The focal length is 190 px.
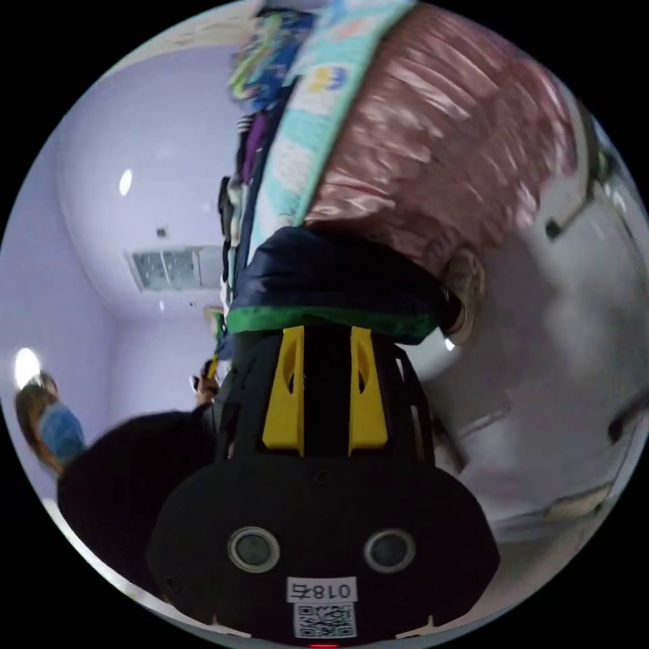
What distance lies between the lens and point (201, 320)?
2894 mm

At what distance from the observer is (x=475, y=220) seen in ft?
0.955

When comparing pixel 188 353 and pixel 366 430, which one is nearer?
pixel 366 430

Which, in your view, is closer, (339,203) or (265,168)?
(339,203)

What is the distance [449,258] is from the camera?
39.6 centimetres

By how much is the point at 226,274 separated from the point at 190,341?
7.531 feet

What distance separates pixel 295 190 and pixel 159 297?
3.043 m

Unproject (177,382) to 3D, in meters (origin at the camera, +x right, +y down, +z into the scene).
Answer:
(-2.204, 0.771, 2.338)

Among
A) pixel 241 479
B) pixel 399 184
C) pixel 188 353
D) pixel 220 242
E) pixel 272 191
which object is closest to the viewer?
pixel 241 479

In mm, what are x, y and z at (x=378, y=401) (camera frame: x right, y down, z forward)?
(22, 28, 72)

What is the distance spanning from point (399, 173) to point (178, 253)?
2.429 metres

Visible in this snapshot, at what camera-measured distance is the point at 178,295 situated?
226.9 cm

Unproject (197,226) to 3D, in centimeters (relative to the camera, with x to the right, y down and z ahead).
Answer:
(-129.2, -106.9, 154.5)

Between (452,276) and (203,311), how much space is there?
3265mm

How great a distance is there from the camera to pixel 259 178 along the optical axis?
0.419 m

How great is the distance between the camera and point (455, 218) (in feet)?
0.924

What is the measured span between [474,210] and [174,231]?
234.0cm

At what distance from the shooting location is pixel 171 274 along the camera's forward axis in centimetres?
192.3

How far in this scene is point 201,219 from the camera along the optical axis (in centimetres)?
149.1

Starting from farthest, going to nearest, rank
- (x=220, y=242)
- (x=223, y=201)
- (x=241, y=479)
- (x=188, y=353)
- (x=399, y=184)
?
(x=188, y=353) → (x=220, y=242) → (x=223, y=201) → (x=399, y=184) → (x=241, y=479)

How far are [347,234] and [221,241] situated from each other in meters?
2.095

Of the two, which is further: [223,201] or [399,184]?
[223,201]

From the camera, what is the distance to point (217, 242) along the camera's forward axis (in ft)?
5.896
